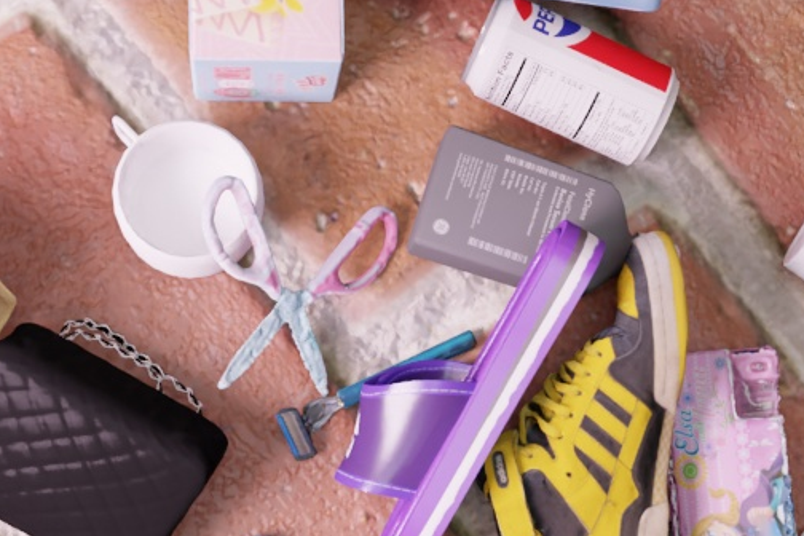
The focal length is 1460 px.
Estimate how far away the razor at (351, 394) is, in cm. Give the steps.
Opposite edges: (279, 429), (476, 343)
Physical size across the view: about 14.2 cm
Size in the image = sqrt((476 - 279)^2 + (429 - 343)^2) = 215 px
Distance = focal length * physical size / size in the image = 1460 * 14.2 / 215 = 96.4 cm
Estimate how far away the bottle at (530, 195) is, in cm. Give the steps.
Opposite edges: (425, 188), (627, 255)
Physical size across the view: about 14.2 cm
Size in the image = sqrt((627 - 425)^2 + (255 - 188)^2) = 213 px
Distance = focal length * physical size / size in the image = 1460 * 14.2 / 213 = 97.3 cm
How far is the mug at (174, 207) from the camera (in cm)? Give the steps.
Opposite edges: (188, 120), (188, 278)
Physical size across the view: about 10.1 cm
Size in the image = 278 - 120 = 158 px
Distance = focal length * physical size / size in the image = 1460 * 10.1 / 158 = 93.3 cm
